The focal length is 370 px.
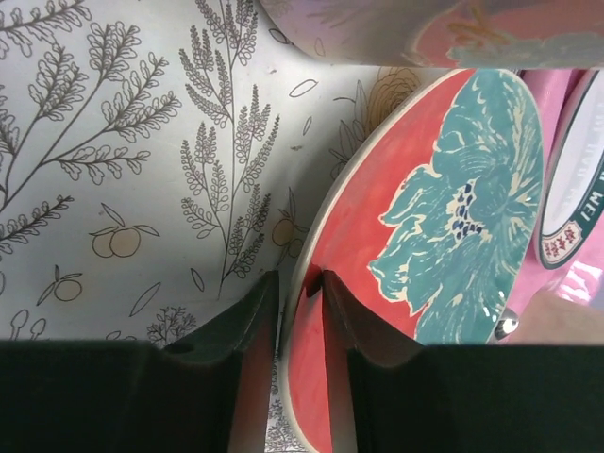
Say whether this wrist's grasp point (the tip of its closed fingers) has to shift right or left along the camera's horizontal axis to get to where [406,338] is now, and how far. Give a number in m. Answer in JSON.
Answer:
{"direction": "right", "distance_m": 0.024}

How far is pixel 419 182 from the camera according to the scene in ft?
0.587

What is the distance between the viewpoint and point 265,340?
97mm

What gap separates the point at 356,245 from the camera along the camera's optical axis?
0.532 feet

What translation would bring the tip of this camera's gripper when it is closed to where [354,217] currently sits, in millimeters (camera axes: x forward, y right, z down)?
(1, 22, -24)

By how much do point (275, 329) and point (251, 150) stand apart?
6.2cm

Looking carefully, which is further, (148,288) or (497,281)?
(497,281)

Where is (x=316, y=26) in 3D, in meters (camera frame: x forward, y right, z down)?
(0.103, 0.004, -0.057)

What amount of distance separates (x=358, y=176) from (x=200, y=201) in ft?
0.182

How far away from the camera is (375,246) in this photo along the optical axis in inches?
6.84

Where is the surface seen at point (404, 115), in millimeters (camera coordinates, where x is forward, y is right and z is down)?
(134, 37, -42)

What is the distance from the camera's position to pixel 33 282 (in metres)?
0.100

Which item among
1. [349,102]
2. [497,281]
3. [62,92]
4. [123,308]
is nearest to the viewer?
[62,92]

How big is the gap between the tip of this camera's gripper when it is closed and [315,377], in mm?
48

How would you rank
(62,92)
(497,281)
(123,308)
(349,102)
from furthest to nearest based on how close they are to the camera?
(497,281) → (349,102) → (123,308) → (62,92)

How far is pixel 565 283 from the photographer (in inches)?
17.24

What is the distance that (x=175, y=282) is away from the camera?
12.7 centimetres

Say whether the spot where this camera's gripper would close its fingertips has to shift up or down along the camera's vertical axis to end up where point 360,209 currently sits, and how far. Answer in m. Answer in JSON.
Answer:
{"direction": "up", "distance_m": 0.028}

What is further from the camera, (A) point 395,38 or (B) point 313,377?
(B) point 313,377

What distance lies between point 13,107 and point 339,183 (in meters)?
0.089

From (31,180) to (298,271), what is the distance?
0.079 m

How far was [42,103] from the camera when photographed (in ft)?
0.292

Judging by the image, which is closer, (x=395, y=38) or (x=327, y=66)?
(x=395, y=38)

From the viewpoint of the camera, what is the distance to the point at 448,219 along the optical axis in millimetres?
210

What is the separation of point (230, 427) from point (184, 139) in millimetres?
83

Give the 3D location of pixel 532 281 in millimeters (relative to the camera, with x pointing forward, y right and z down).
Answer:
(351, 220, 49)

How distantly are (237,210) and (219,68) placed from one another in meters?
0.047
